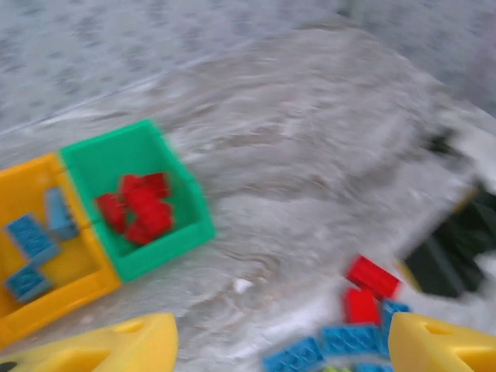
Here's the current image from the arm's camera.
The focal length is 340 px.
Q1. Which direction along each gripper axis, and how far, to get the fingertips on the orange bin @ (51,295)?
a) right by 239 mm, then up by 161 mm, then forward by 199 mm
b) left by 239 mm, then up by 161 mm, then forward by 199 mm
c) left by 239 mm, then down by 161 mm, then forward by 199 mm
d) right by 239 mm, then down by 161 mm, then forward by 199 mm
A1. c)

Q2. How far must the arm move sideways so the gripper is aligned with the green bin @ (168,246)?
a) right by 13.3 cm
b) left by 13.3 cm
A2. b)

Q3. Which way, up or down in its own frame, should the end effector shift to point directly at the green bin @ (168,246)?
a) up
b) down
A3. b)

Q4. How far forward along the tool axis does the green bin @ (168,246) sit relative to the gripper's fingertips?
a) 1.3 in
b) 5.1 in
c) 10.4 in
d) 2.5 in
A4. c)

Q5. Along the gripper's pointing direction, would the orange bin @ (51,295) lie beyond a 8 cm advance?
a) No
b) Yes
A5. b)

